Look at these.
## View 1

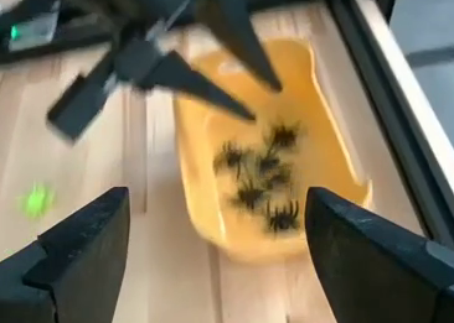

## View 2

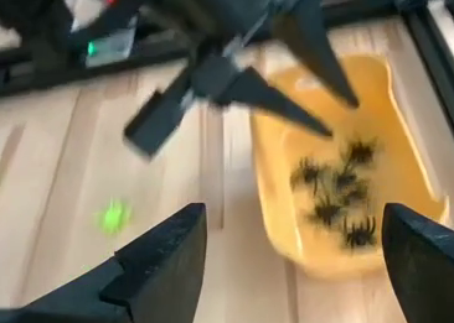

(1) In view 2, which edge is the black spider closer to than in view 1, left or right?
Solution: right
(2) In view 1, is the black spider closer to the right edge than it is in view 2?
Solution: no
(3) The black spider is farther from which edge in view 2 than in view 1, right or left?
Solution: left
